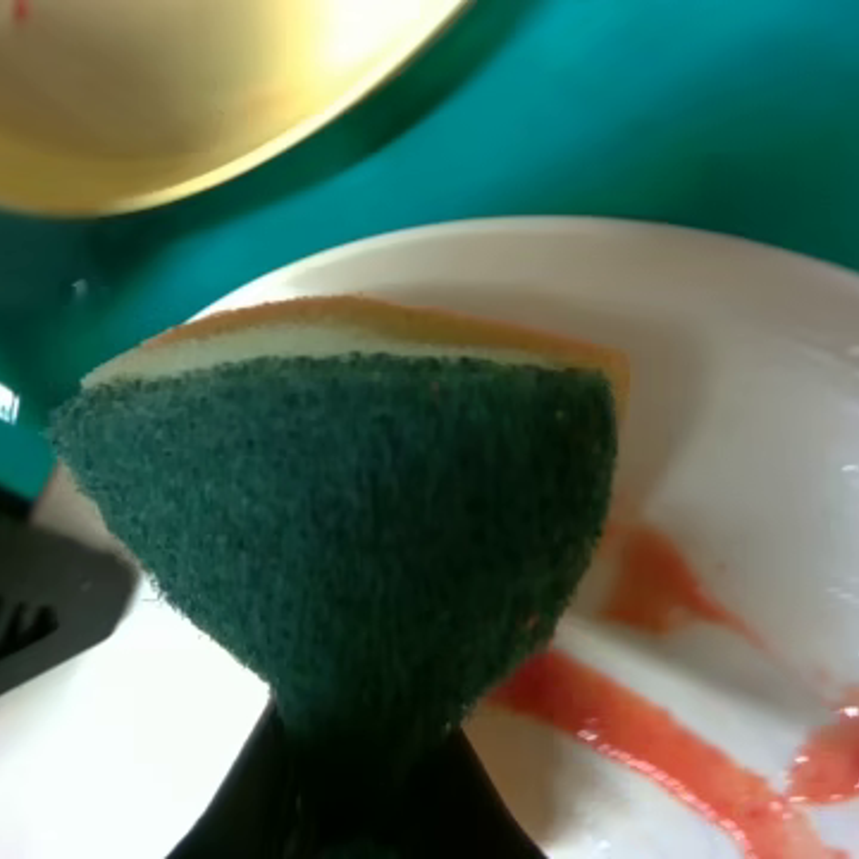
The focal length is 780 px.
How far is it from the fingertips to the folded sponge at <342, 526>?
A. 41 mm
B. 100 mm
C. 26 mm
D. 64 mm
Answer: A
